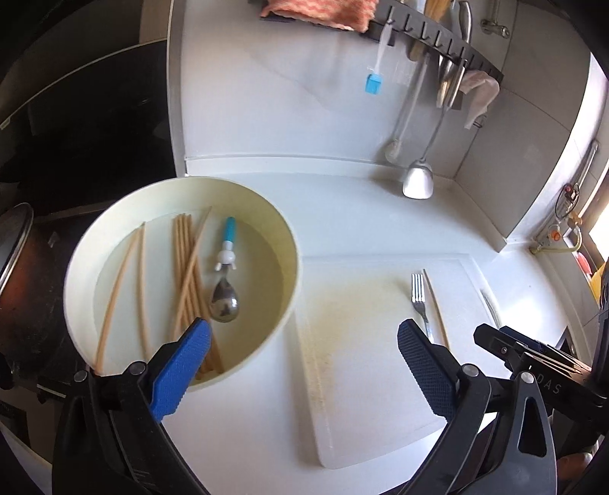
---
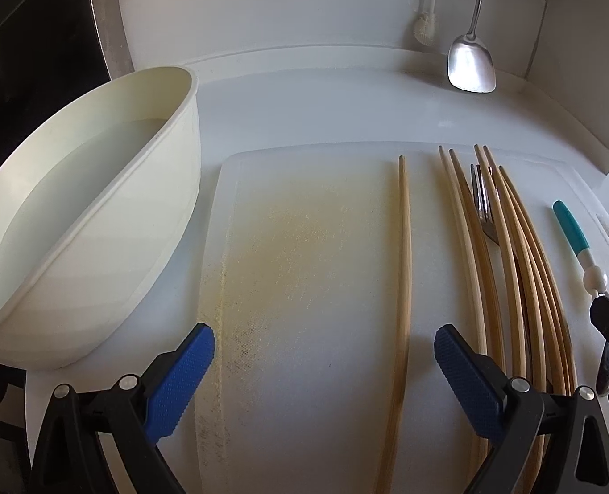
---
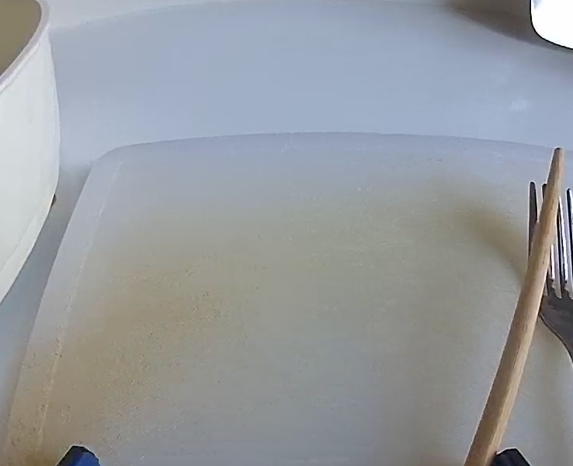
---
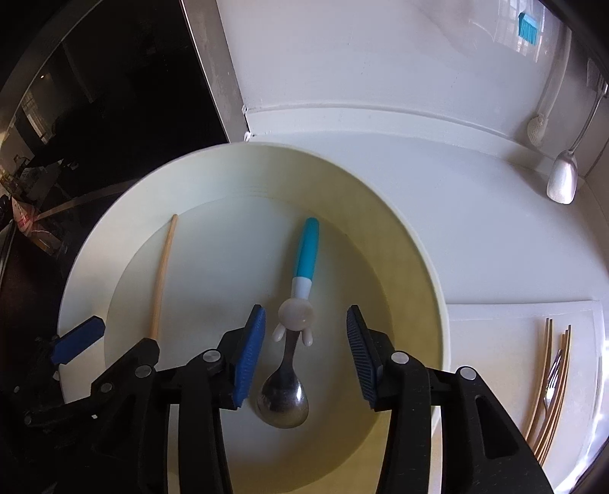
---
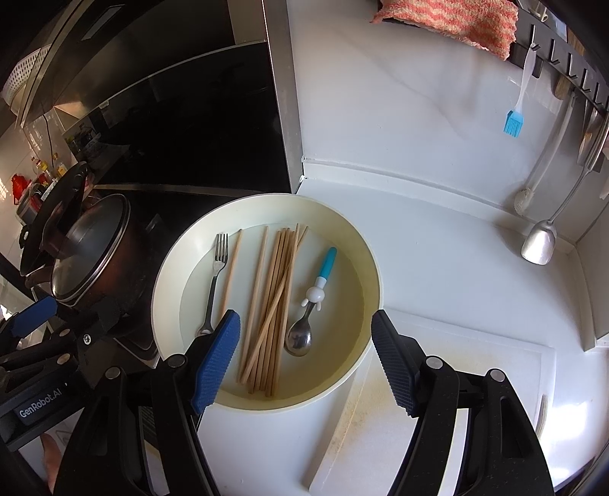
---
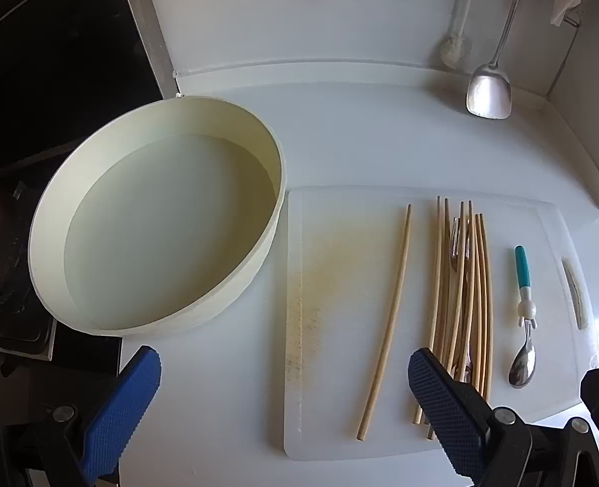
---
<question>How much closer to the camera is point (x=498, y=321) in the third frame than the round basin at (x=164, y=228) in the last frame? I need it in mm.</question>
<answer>165 millimetres.</answer>
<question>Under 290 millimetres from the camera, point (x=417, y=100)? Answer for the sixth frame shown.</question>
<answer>No.</answer>
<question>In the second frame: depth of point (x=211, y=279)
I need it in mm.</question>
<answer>139 millimetres.</answer>
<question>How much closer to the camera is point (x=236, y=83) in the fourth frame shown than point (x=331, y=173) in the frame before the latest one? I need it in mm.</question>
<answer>212 millimetres.</answer>
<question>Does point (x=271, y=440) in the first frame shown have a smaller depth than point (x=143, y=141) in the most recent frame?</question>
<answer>Yes.</answer>
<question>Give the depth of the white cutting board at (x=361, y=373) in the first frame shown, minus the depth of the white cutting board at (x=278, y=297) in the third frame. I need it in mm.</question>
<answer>87 millimetres.</answer>
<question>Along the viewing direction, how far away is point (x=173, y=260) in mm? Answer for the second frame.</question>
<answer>155 millimetres.</answer>
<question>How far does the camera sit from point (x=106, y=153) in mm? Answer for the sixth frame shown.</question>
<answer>342 millimetres.</answer>
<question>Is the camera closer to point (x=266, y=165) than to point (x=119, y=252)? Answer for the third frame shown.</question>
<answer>No.</answer>
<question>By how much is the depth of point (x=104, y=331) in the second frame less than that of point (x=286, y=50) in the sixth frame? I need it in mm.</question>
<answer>320 millimetres.</answer>
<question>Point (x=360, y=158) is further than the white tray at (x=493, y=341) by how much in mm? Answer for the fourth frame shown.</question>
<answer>118 millimetres.</answer>
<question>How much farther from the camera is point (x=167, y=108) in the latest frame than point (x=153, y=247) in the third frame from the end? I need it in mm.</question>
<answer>140 millimetres.</answer>
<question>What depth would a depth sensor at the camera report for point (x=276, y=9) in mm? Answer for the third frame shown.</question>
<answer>367 millimetres.</answer>
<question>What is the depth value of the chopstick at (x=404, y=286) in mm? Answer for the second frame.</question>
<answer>129 millimetres.</answer>
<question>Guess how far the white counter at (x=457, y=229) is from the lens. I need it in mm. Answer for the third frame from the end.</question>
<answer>208 millimetres.</answer>
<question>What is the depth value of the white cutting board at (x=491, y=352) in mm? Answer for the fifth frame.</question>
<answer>246 millimetres.</answer>
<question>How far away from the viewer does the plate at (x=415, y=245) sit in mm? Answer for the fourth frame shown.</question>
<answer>116 millimetres.</answer>
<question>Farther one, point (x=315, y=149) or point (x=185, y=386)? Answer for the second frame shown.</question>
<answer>Point (x=315, y=149).</answer>
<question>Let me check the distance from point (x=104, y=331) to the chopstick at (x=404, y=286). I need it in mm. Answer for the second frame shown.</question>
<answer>162 millimetres.</answer>
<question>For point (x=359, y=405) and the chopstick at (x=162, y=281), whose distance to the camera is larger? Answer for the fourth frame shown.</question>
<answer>The chopstick at (x=162, y=281).</answer>
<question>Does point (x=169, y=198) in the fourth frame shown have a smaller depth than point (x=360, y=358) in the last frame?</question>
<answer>Yes.</answer>
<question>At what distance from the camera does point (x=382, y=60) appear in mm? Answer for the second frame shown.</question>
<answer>354 millimetres.</answer>
